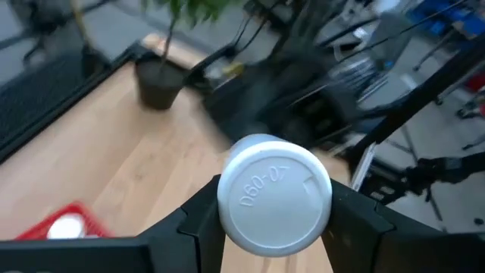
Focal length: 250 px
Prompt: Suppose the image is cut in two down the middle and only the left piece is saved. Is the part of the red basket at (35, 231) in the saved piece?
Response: yes

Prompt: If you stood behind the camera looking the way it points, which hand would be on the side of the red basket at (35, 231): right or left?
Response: left

